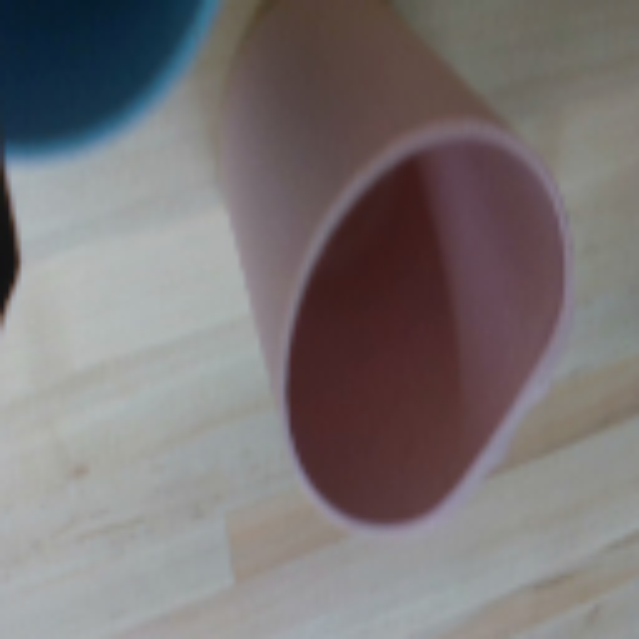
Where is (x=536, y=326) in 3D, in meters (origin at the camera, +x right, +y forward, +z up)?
(0.060, 0.171, -0.002)

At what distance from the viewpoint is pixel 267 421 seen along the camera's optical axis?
0.266 metres

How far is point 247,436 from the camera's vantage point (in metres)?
0.265

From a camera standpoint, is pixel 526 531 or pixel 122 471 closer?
pixel 122 471

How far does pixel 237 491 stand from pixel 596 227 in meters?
0.184

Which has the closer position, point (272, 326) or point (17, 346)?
point (272, 326)

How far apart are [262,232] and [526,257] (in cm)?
7.4

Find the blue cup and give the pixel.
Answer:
[87, 62]

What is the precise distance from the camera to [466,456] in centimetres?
17.6

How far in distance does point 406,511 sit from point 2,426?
0.154m

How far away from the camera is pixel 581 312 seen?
29.9cm

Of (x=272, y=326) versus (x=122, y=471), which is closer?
(x=272, y=326)

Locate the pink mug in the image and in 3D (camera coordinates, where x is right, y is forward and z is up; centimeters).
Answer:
(411, 326), at (3.2, 21.4, -0.2)

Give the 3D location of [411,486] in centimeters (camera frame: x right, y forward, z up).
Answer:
(2.6, 17.4, -3.6)

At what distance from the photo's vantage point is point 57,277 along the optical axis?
0.708 ft

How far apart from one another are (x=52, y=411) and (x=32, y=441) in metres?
0.012

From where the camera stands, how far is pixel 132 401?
0.794 ft

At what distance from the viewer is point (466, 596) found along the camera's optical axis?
0.357 m

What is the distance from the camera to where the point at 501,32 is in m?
0.231
